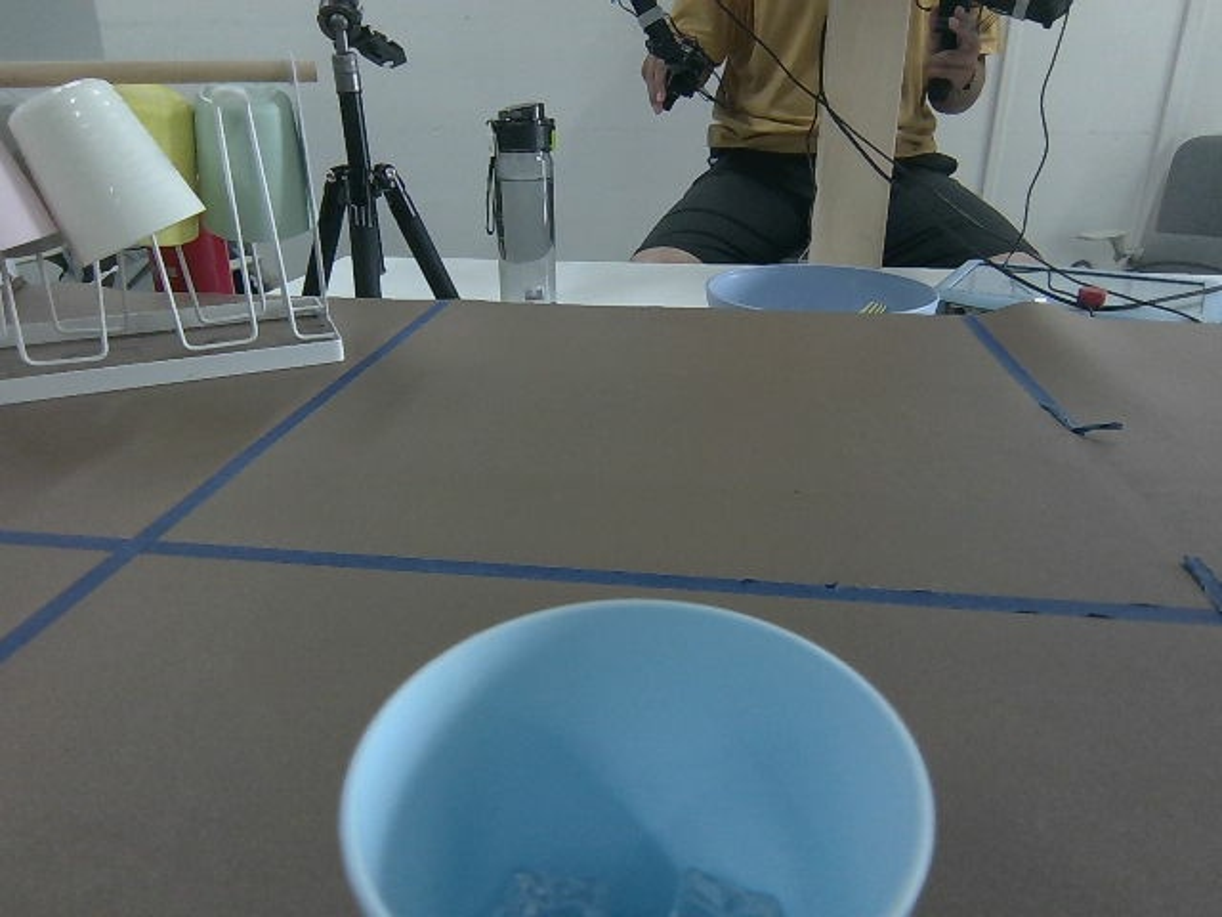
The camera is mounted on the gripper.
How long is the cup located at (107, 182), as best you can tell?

about 9.3 centimeters

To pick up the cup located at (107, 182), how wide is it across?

about 6.5 centimeters

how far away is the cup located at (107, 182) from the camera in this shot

about 47.9 centimeters

